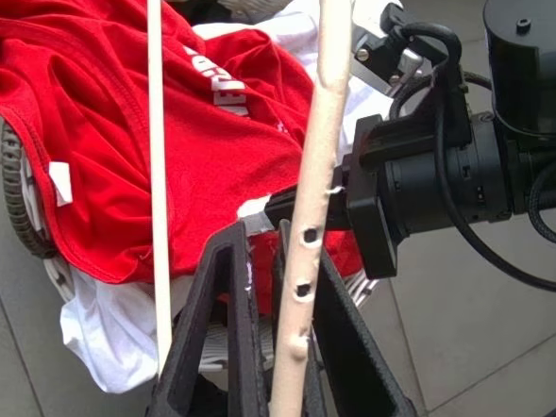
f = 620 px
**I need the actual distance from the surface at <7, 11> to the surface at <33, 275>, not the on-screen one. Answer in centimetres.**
Approx. 40.2 cm.

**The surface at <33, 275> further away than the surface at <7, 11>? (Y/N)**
Y.

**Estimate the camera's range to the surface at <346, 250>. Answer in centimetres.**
Approx. 57.3 cm.

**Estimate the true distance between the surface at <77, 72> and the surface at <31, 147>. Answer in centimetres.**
Approx. 8.3 cm.

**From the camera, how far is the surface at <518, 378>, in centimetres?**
Approx. 124.8 cm.

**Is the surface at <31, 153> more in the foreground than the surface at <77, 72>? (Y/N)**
Y.

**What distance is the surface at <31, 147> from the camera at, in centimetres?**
Approx. 38.3 cm.

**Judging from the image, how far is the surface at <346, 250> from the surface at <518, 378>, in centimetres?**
Approx. 84.5 cm.

